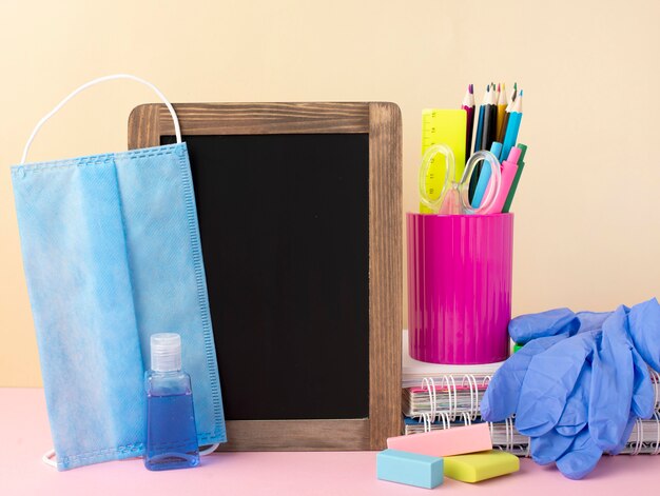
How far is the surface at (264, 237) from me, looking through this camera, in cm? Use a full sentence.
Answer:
The surface at (264, 237) lies at roughly 79 cm from the camera.
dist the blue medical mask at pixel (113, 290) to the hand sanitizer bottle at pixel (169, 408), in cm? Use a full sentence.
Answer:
The distance of the blue medical mask at pixel (113, 290) from the hand sanitizer bottle at pixel (169, 408) is about 8 cm.
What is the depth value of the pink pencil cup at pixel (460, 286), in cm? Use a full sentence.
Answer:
The pink pencil cup at pixel (460, 286) lies at roughly 81 cm from the camera.
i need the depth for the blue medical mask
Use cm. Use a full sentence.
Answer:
The blue medical mask has a depth from the camera of 77 cm.
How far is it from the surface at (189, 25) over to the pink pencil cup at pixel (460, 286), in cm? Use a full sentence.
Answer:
distance from the surface at (189, 25) to the pink pencil cup at pixel (460, 286) is roughly 31 cm
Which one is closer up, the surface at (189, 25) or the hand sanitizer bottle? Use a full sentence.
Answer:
In the comparison between the surface at (189, 25) and the hand sanitizer bottle, the closer to the camera is the hand sanitizer bottle.
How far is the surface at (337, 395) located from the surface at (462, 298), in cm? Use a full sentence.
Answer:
The real-world distance between the surface at (337, 395) and the surface at (462, 298) is approximately 10 cm.
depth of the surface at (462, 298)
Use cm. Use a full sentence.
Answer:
Measured from the camera, the surface at (462, 298) is 81 cm away.
